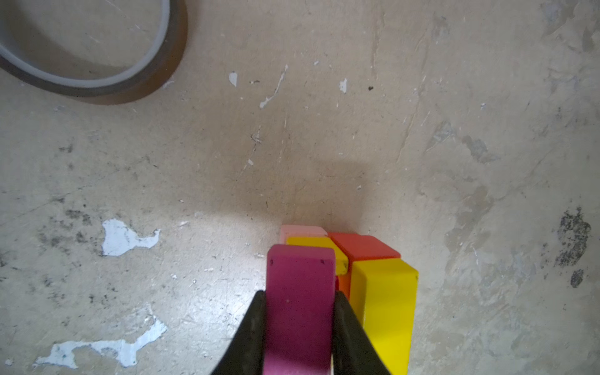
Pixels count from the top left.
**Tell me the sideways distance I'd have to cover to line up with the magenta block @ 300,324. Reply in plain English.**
Approximately 0.001 metres to the right.

